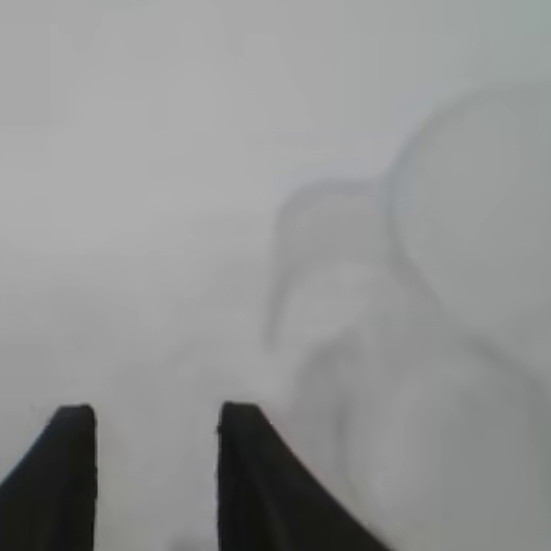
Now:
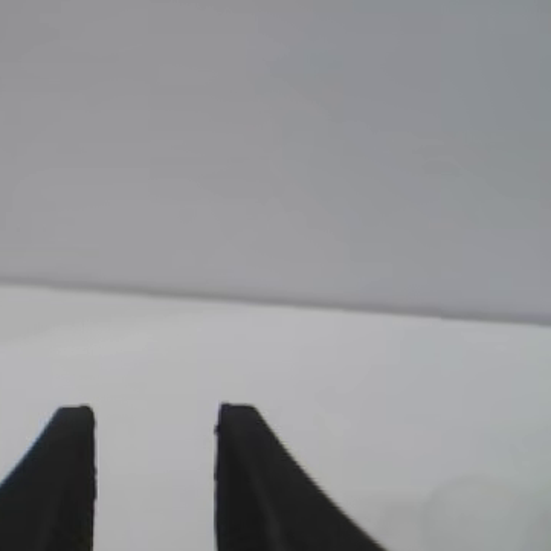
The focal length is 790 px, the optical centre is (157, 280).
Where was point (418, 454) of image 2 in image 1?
[333, 93]
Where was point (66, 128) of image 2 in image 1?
out of view
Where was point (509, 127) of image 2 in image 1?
out of view
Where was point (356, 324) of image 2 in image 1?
out of view
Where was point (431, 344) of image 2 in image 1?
out of view
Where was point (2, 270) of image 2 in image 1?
out of view
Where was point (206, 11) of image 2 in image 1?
out of view
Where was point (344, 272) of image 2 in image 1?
out of view
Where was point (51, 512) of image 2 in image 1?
on the gripper
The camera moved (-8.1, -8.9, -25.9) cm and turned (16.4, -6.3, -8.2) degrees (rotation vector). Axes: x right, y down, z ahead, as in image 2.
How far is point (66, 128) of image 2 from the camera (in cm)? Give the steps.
Match in image 1: out of view, so can't triangulate
Depth ≈ 63.6 cm
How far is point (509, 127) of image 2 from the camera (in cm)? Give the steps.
Match in image 1: out of view, so can't triangulate
Depth ≈ 57.4 cm
